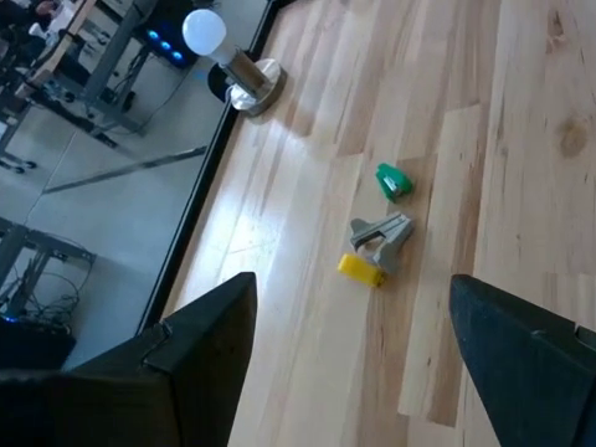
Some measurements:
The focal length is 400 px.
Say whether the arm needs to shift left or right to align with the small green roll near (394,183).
right
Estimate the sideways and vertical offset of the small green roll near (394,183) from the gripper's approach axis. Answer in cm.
6.4 cm right, then 3.5 cm down
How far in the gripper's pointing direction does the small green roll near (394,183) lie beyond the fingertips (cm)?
27.3 cm
